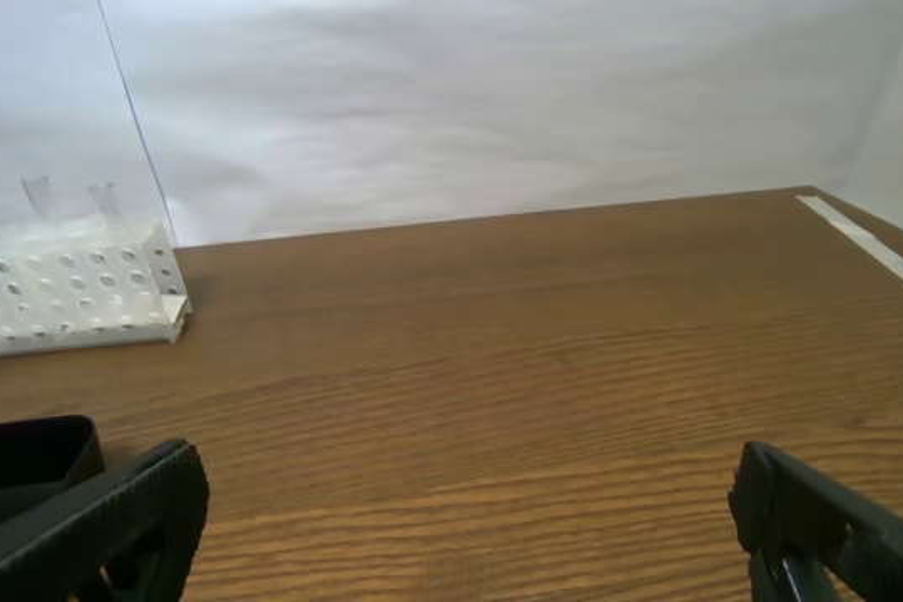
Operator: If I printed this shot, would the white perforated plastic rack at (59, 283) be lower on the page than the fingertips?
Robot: no
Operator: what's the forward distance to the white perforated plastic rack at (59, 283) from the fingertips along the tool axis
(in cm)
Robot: about 26.4 cm
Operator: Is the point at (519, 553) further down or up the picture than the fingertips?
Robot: down
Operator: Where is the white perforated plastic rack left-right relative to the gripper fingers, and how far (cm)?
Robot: left by 33.0 cm
